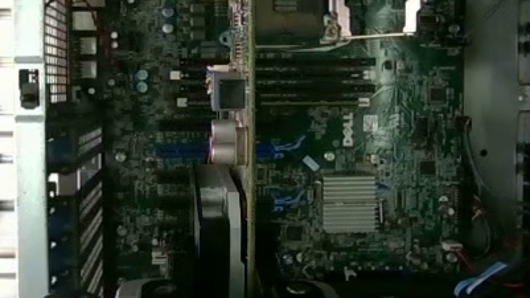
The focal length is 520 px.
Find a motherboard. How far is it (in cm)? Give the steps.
Pixel: (353, 11)
Opposite edges: (90, 93), (461, 77)
Size in pixels = √((461 − 90)² + (93 − 77)²) = 371 px
Real size ≈ 29.4 cm
Distance = focal length × real size ÷ size in pixels = 520 × 29.4 ÷ 371 = 41.2 cm
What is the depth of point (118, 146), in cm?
41.2
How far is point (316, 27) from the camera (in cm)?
40.8
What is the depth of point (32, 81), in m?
0.261
